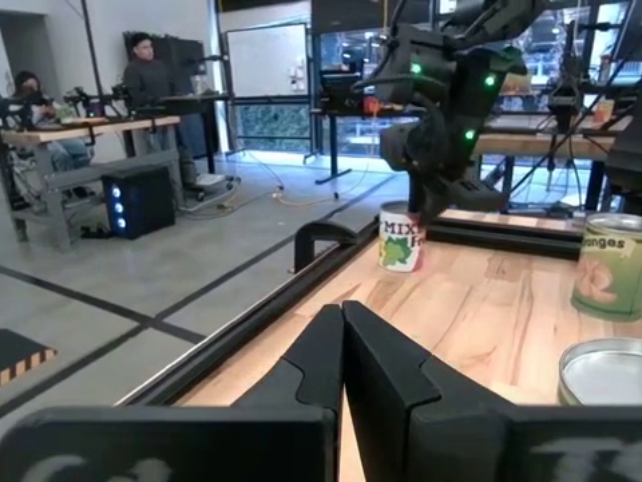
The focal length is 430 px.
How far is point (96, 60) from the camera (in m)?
4.618
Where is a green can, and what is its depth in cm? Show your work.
Position in the image: (622, 236)
Edge pixels: (602, 318), (628, 214)
Apparent size = √((628 − 602)² + (318 − 214)²) = 107 px
Physical size ≈ 11.4 cm
Depth = focal length × physical size ÷ apparent size = 430 × 11.4 ÷ 107 = 45.8 cm
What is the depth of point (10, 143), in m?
3.272
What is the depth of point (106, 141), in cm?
387.5
